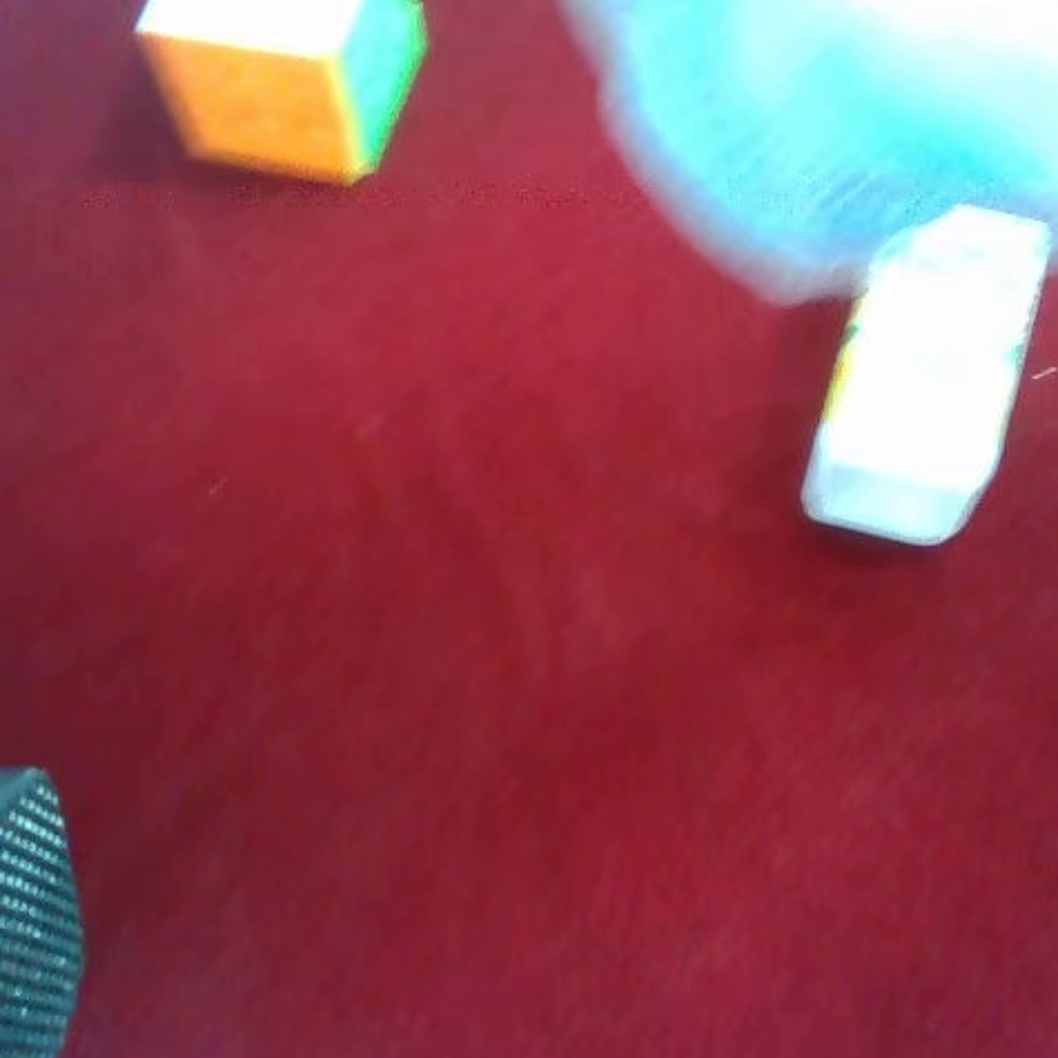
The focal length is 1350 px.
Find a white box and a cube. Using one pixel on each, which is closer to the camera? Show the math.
White box: at (918, 386), depth ≈ 35.4 cm
Cube: at (283, 74), depth ≈ 40.7 cm
Depths: 35.4 < 40.7
Closer to the camera: white box
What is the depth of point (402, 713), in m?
0.361
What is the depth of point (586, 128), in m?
0.446
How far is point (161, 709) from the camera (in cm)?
36.3
